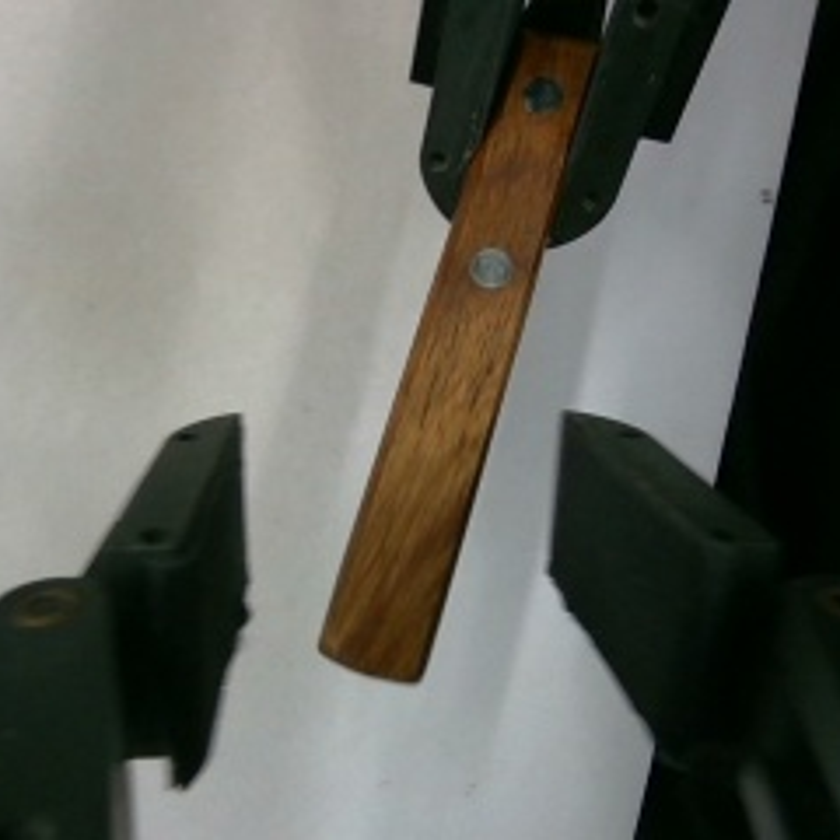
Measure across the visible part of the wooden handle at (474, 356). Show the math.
Physical size ≈ 1.4 cm
Endpoints: (415, 340), (509, 367)
Apparent size = √((509 − 415)² + (367 − 340)²) = 98 px
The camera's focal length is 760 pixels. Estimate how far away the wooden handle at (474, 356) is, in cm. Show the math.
Distance from the camera = focal length × physical size ÷ apparent size = 760 × 1.4 ÷ 98 = 10.9 cm
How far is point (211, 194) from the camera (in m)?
0.17
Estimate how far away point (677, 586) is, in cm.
7.3
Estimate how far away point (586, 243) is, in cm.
16.3
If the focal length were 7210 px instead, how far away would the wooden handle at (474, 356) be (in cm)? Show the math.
Distance from the camera = focal length × physical size ÷ apparent size = 7210 × 1.4 ÷ 98 = 103.0 cm
